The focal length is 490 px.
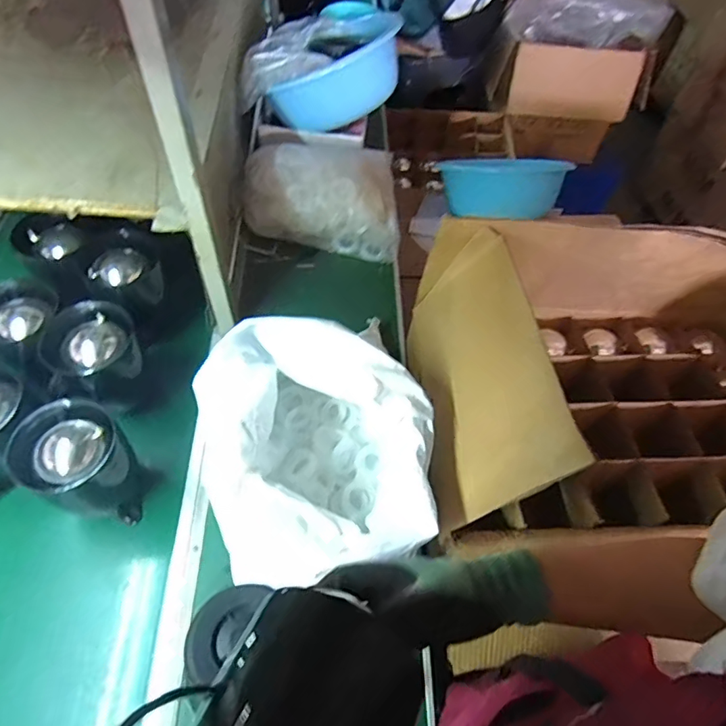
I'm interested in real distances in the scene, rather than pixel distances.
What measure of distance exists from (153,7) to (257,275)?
0.61 metres

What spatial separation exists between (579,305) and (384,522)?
606mm

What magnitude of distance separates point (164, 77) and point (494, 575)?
1.969ft

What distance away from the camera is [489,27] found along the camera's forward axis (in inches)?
69.71

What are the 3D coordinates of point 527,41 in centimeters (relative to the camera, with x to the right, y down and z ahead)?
(55.6, -108.5, 166.3)

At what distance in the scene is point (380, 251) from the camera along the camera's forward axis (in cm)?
110.1

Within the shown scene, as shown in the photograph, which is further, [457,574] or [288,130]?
[288,130]

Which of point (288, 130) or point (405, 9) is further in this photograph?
point (405, 9)

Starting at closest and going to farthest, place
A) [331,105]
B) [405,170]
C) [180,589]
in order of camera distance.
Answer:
[180,589] < [331,105] < [405,170]

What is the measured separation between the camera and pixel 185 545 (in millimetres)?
747

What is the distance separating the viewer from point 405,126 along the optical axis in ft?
5.96

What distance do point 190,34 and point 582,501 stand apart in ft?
3.85

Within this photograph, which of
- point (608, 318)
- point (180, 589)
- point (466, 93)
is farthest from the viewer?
point (466, 93)

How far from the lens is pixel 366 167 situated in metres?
1.05

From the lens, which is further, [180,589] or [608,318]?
[608,318]

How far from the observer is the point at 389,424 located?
2.275 feet

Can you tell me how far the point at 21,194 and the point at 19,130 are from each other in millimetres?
133

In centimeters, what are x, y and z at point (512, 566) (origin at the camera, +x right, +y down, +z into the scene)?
(12.0, 16.3, 39.4)

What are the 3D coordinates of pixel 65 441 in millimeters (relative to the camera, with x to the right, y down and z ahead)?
(-404, 106, 668)

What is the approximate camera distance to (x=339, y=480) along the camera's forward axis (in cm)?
80.6

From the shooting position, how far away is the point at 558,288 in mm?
927

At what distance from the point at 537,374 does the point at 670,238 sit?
37.2cm

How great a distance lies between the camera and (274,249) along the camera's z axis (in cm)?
109.6
